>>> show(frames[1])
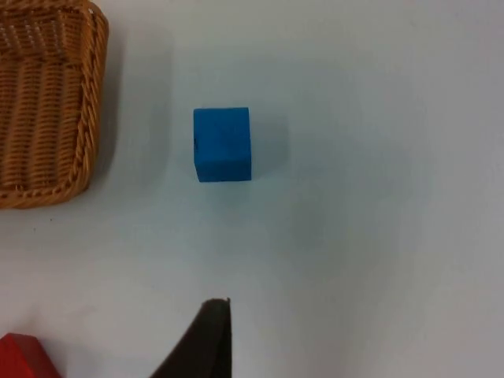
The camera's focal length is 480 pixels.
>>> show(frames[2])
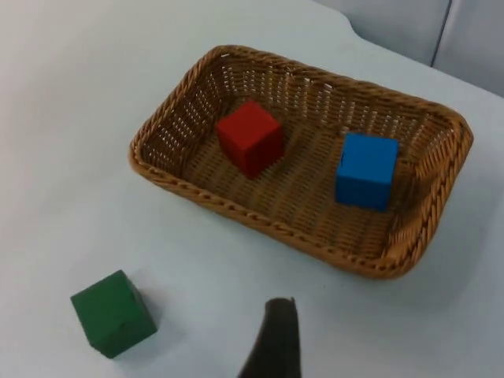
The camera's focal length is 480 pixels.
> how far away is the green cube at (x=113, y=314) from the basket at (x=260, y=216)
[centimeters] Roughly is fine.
~15 cm
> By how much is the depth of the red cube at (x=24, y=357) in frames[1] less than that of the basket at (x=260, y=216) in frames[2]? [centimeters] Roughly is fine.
7 cm
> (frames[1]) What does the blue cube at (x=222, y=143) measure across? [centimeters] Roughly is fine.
~5 cm
